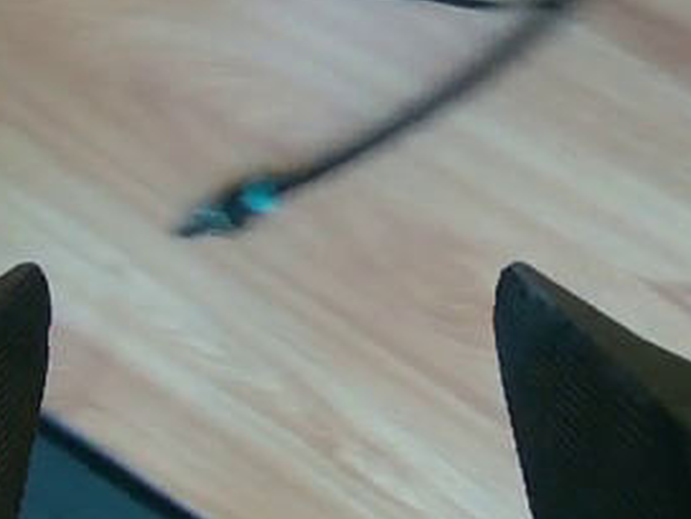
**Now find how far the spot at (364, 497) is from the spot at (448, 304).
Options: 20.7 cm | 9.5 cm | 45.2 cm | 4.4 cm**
9.5 cm

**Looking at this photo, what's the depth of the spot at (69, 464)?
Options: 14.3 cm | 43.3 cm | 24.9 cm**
43.3 cm

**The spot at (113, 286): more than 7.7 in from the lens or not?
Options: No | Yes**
Yes

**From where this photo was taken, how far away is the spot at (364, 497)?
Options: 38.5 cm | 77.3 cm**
38.5 cm

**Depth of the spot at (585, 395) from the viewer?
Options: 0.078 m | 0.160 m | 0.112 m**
0.112 m

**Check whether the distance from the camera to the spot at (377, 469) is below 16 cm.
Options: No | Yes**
No

